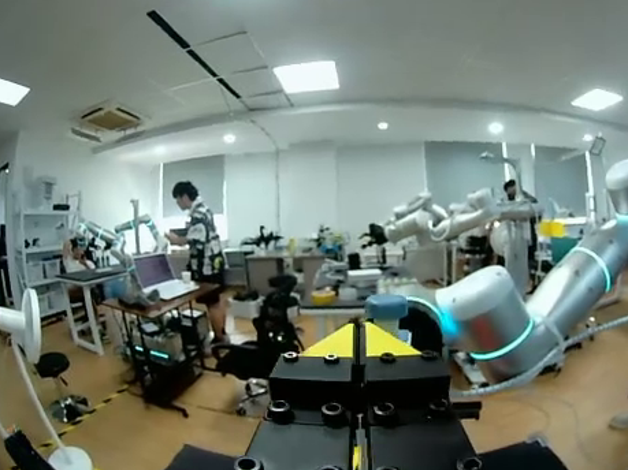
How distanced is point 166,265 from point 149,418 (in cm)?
112.6

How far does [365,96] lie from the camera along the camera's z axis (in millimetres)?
3171

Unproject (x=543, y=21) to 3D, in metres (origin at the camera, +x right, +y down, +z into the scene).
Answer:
(1.650, -1.613, 1.190)

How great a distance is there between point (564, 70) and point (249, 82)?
334.2 centimetres

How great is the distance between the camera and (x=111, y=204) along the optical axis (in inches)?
170.48

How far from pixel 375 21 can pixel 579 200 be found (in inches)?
220.93

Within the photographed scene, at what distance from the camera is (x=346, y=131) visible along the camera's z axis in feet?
13.962

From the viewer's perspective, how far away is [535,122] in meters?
3.172

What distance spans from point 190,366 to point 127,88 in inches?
107.48

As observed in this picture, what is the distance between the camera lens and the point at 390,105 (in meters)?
3.221

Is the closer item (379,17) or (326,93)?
(379,17)

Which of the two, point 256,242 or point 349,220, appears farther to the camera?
point 349,220

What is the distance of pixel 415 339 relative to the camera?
21.0 centimetres

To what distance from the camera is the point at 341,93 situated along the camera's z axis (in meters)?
3.093

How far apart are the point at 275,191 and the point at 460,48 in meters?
3.773

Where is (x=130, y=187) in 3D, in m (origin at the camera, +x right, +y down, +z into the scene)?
(-3.662, -0.846, 4.860)

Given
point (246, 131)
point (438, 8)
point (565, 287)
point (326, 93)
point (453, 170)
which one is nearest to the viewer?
point (565, 287)

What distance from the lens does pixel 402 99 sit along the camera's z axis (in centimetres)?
319.8

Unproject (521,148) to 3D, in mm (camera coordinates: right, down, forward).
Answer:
(4044, -1694, 4456)

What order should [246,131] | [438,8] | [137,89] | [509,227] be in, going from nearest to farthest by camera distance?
[438,8] → [509,227] → [137,89] → [246,131]

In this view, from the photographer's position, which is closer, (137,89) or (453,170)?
(137,89)

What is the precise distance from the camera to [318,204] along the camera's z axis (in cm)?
490.9

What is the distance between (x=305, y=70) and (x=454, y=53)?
141.3 cm
